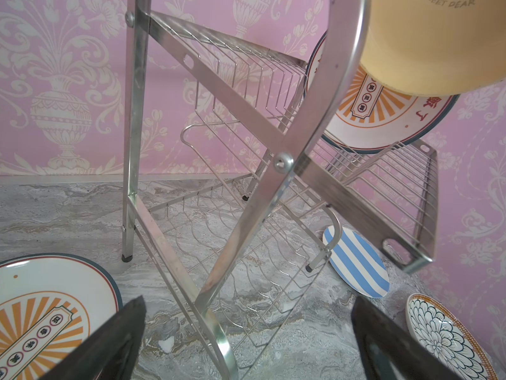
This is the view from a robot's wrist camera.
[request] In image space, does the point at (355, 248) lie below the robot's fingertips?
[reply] no
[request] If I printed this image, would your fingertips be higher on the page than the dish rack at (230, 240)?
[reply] no
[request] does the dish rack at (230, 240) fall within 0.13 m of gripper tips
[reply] yes
